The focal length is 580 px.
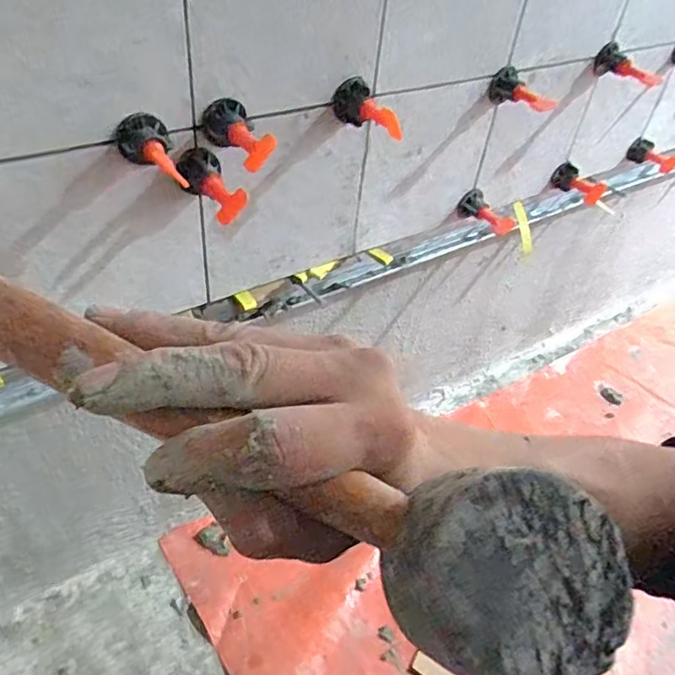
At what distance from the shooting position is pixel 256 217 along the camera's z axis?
0.46 meters

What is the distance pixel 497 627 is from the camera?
14.0 centimetres

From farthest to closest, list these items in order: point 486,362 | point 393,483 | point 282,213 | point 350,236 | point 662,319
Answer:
point 662,319 > point 486,362 > point 350,236 > point 282,213 > point 393,483

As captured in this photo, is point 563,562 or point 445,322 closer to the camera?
point 563,562

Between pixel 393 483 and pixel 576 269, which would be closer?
pixel 393 483

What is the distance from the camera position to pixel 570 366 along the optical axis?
103.0 centimetres

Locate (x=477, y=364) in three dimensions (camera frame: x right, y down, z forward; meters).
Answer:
(0.227, 0.045, 0.937)

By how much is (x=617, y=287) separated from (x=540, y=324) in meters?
0.24

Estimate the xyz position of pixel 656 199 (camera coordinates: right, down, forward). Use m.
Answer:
(0.541, -0.234, 0.977)

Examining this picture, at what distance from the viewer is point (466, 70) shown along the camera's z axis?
493 millimetres

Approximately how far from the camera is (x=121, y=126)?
35.3 cm

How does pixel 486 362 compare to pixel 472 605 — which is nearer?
pixel 472 605

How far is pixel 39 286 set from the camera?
0.38 metres

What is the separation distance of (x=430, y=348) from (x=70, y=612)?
1.777 feet

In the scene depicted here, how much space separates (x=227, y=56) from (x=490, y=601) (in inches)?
13.93

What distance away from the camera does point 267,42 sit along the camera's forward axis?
1.255 feet

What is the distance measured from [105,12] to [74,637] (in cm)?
61.7

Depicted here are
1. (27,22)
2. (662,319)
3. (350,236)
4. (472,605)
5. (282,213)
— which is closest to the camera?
(472,605)

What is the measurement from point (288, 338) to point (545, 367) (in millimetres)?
896

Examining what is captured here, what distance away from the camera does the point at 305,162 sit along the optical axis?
45.4 centimetres

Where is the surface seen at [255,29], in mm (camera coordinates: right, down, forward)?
(-53, -200, 374)

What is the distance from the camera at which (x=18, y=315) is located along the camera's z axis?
194mm

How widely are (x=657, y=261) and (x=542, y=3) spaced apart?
0.79 m
